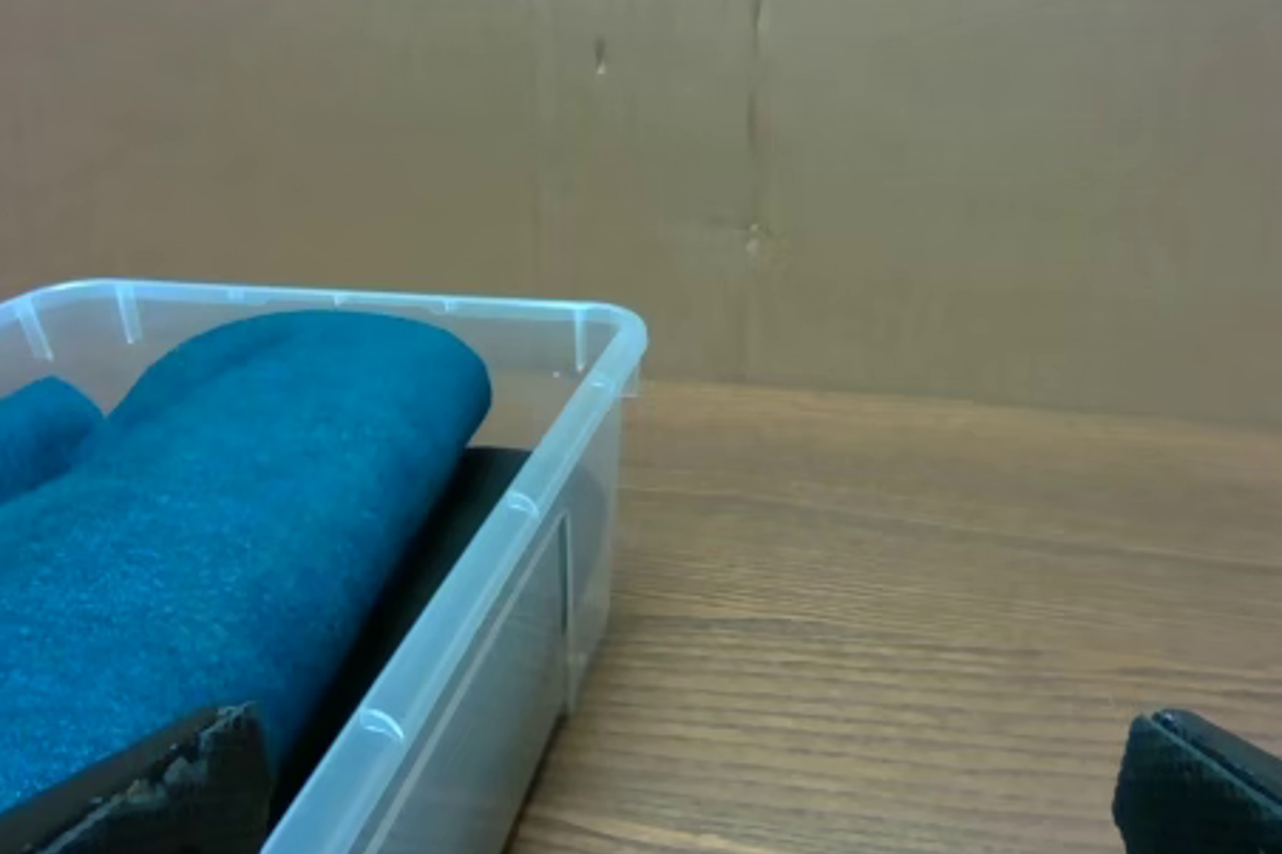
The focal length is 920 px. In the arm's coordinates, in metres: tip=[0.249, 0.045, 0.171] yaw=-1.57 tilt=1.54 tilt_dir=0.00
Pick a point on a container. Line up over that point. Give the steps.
Container: at (389, 835)
Spot straight below the gripper: below the image
Error right in the image ~ -0.058 m
Error up in the image ~ 0.051 m
Image right, in the arm's axes = (cos(yaw), sin(yaw)) = (cos(-1.57), sin(-1.57)) = (0.001, -1.000)
Image up, in the arm's axes = (-sin(yaw), cos(yaw)) = (1.000, 0.001)
Move = error right * image right + error up * image up = -0.058 * (0.001, -1.000) + 0.051 * (1.000, 0.001) = (0.051, 0.058) m
New position = tip + move = (0.249, 0.045) + (0.051, 0.058) = (0.300, 0.103) m
Distance to move = sqrt(0.051**2 + 0.058**2) = 0.077 m
Lined up already (within 0.02 m)? 0.077 >= 0.02, so no
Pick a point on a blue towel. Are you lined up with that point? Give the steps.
Blue towel: at (148, 594)
Spot straight below the gripper: below the image
Error right in the image ~ -0.122 m
Error up in the image ~ 0.094 m
Image right, in the arm's axes = (cos(yaw), sin(yaw)) = (cos(-1.57), sin(-1.57)) = (0.001, -1.000)
Image up, in the arm's axes = (-sin(yaw), cos(yaw)) = (1.000, 0.001)
Move = error right * image right + error up * image up = -0.122 * (0.001, -1.000) + 0.094 * (1.000, 0.001) = (0.094, 0.122) m
New position = tip + move = (0.249, 0.045) + (0.094, 0.122) = (0.343, 0.167) m
Distance to move = sqrt(0.094**2 + 0.122**2) = 0.154 m
Lined up (within 0.02 m)? 0.154 >= 0.02, so no
